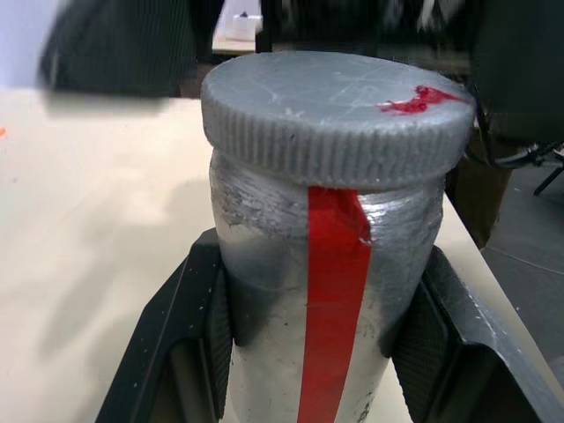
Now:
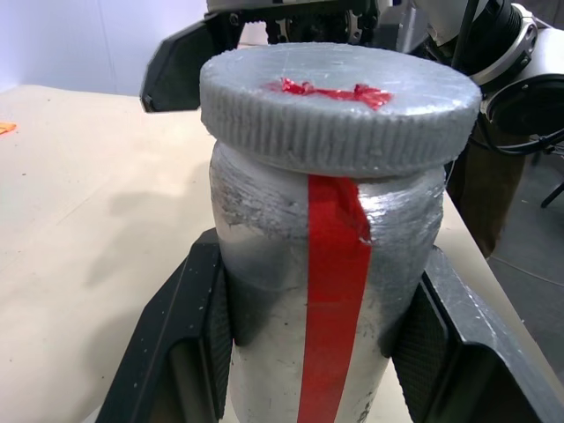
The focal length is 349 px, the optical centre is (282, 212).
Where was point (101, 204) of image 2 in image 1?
[96, 208]
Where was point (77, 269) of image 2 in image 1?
[74, 273]
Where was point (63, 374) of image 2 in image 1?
[64, 379]
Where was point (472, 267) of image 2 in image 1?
[466, 259]
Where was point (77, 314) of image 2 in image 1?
[76, 318]
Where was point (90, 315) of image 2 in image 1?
[89, 320]
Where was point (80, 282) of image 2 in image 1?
[78, 286]
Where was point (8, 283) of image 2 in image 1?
[6, 290]
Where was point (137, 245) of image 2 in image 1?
[134, 247]
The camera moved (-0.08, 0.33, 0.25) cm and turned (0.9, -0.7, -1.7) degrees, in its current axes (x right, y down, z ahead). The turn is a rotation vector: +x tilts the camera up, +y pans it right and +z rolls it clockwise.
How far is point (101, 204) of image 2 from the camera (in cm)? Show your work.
Match in image 1: (96, 208)
Lens distortion: small
Corrected for the turn = (96, 208) rotated by (-0.9, 0.7, 1.7) degrees = (102, 208)
Shift in y = 208 − 204 = 4 px, too small to triangulate
Depth ≈ 35.5 cm
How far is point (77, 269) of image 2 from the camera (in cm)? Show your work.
Match in image 1: (74, 273)
Lens distortion: small
Corrected for the turn = (74, 273) rotated by (-0.9, 0.7, 1.7) degrees = (77, 272)
Shift in y = 272 − 269 = 3 px, too small to triangulate
Depth ≈ 27.7 cm
